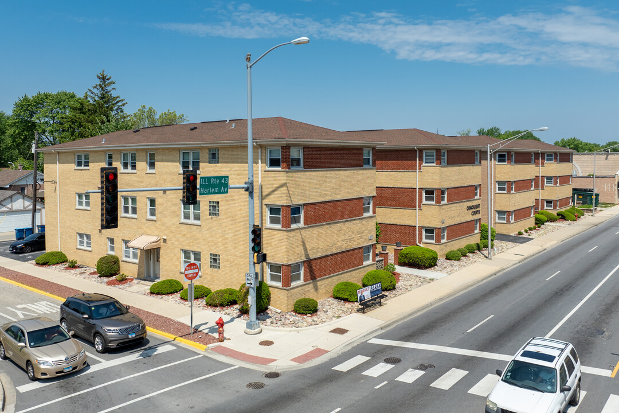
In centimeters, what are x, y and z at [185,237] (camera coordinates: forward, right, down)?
(2873, -760, 191)

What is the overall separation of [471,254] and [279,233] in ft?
73.5

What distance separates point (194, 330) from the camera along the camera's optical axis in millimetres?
21844

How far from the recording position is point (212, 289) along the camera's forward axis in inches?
1073

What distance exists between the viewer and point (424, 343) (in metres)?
20.1

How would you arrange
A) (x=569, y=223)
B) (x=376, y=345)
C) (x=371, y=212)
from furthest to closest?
(x=569, y=223)
(x=371, y=212)
(x=376, y=345)

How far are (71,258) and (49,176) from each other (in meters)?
7.29

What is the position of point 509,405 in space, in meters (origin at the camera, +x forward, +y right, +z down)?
(12.55, 5.36, 5.31)

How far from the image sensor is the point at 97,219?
34.7m

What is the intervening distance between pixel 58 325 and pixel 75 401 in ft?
14.5

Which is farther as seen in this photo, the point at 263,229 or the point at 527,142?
the point at 527,142

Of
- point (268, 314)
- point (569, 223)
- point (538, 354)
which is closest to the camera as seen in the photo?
point (538, 354)

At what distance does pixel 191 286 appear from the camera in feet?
69.0

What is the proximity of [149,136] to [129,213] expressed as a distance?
220 inches

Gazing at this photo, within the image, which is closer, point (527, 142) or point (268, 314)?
point (268, 314)

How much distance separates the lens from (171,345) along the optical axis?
803 inches

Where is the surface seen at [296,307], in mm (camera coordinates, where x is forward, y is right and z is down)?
(23922, -657, 5127)

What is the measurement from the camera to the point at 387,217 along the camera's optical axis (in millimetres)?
40781

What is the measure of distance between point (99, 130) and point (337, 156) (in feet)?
158

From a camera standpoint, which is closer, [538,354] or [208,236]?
[538,354]

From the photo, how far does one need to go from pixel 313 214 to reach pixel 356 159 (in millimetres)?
5165

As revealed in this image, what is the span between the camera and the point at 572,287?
29.1 meters

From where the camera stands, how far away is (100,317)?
20312 mm
